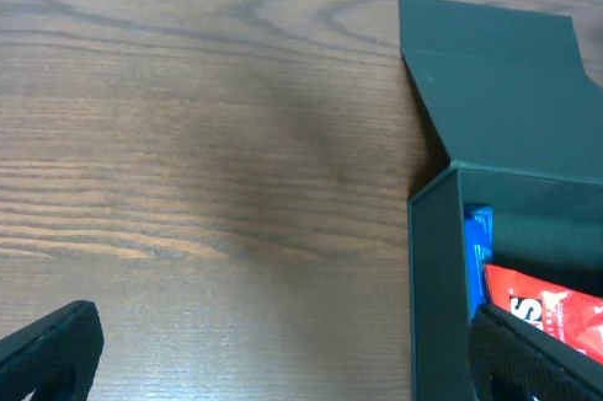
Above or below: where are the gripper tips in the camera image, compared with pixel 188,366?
above
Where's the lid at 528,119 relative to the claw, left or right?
right
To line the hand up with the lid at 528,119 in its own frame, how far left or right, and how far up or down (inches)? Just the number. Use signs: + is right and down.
[7.9, 1.0]
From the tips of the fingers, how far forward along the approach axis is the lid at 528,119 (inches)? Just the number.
9.5
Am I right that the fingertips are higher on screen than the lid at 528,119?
no
